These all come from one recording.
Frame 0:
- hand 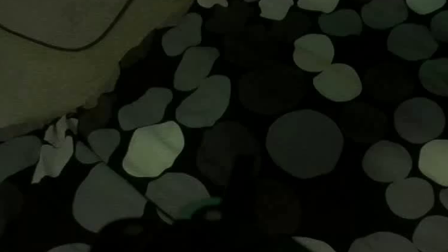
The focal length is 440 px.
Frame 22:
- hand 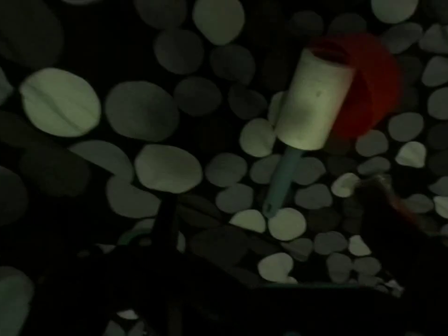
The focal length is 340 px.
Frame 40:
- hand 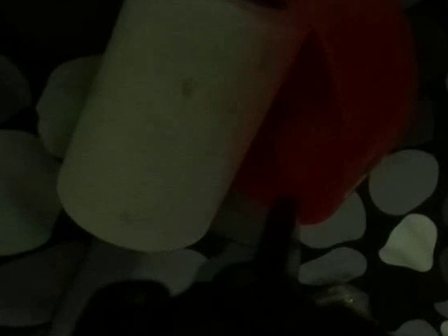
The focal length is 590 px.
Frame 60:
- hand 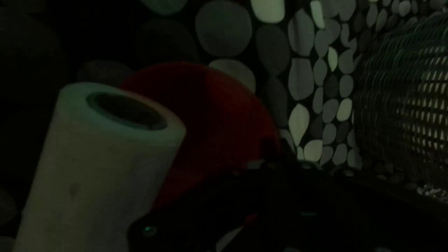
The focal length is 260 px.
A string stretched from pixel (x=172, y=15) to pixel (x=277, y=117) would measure 12.8 centimeters.
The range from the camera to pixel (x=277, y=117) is 24.4 centimeters.
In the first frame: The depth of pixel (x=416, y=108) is 45.6 centimeters.
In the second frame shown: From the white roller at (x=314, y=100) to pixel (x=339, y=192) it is 16.6 centimeters.
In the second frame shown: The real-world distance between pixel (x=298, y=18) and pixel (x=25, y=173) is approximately 37.5 centimeters.
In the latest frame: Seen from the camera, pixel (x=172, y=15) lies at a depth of 18.2 centimeters.
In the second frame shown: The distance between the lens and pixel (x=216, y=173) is 44.8 centimeters.
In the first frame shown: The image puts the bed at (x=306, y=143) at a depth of 47.9 centimeters.
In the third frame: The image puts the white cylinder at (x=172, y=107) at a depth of 19.7 centimeters.
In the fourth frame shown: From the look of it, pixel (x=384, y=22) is 32.5 centimeters from the camera.
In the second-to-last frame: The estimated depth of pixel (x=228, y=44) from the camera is 18.5 centimeters.
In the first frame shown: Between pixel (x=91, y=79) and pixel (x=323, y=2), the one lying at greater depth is pixel (x=91, y=79).
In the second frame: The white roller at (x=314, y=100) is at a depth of 37.0 centimeters.
